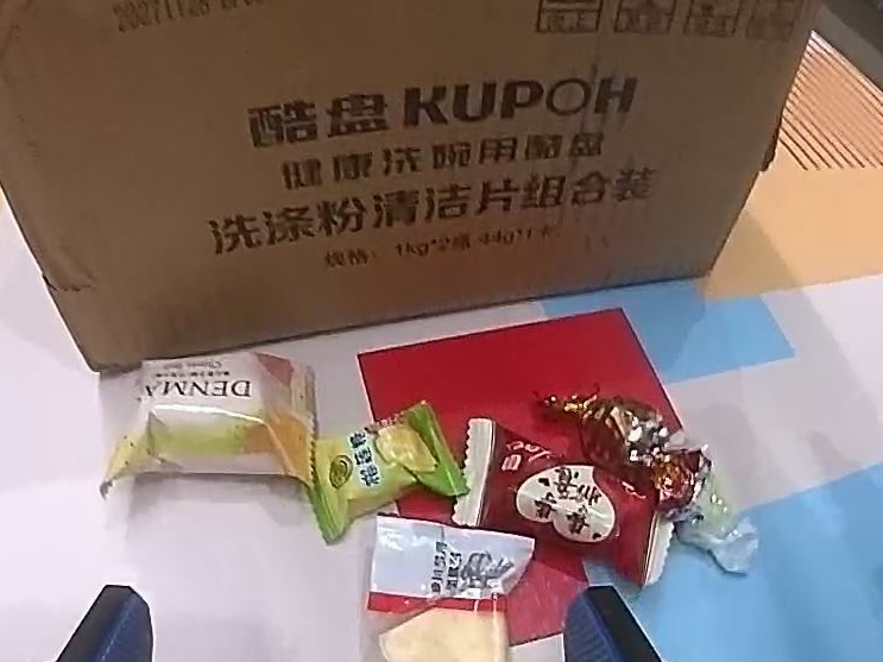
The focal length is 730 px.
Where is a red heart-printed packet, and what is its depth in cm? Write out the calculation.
Position in the image: (562, 510)
Edges: (549, 543), (580, 454)
Span in pixels = √((580 − 549)² + (543 − 454)²) = 94 px
True span ≈ 2.6 cm
Depth = focal length × true span ÷ span in pixels = 730 × 2.6 ÷ 94 = 20.2 cm
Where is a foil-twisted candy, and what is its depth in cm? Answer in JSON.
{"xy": [626, 439], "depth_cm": 19.6}
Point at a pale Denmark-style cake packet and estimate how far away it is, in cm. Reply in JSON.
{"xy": [214, 420], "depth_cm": 19.5}
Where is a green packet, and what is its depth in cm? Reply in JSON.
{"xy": [391, 467], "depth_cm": 20.0}
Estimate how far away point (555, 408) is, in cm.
21.8
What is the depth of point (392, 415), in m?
0.23
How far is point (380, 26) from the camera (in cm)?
14.8
